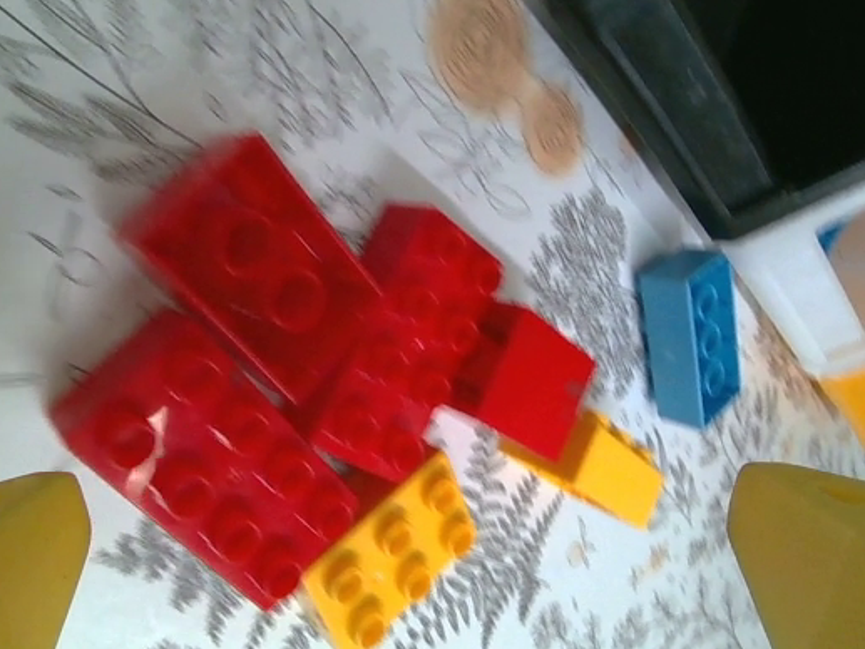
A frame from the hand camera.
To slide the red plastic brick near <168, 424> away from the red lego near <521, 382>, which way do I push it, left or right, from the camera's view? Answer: left
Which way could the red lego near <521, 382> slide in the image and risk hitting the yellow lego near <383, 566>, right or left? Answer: left
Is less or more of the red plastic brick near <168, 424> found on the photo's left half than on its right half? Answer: more
